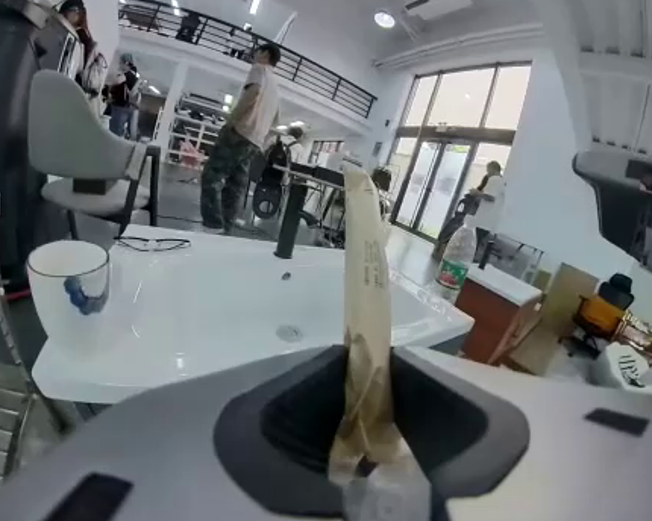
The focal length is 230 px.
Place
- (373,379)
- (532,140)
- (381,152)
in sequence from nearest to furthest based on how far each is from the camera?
(373,379)
(532,140)
(381,152)

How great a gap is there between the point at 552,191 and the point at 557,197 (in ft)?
0.39

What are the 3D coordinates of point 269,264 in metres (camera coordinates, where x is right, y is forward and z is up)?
(-0.123, 0.501, -0.009)

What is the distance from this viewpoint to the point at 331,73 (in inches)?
188.96

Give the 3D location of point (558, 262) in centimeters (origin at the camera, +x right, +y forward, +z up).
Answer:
(334.0, 231.9, -11.0)

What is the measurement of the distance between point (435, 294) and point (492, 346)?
710mm

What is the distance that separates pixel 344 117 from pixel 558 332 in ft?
21.44

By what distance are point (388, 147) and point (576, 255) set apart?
15.494 feet

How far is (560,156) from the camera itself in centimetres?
216.5

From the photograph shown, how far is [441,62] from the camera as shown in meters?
3.84

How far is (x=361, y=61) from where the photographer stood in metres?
4.86

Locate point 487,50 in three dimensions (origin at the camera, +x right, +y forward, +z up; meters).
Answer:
(3.188, 2.880, 4.400)

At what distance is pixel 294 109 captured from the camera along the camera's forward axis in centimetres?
513.5

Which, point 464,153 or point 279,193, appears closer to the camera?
point 279,193

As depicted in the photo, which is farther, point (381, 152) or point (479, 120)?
point (381, 152)

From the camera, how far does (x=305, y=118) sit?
218.43 inches

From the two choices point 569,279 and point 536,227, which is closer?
point 569,279

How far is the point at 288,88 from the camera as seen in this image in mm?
4597

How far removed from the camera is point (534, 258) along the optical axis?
2351mm

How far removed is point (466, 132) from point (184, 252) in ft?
17.07

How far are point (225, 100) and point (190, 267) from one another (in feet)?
19.26

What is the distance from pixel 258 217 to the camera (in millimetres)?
2409

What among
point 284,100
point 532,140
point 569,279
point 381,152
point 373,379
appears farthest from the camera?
point 381,152
